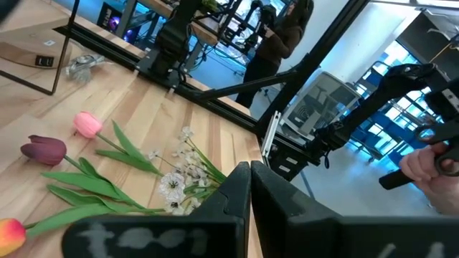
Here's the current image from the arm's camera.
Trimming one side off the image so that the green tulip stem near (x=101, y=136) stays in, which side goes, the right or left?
Right
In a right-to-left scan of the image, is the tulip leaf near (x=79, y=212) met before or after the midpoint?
After
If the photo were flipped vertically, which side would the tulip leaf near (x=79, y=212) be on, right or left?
Left
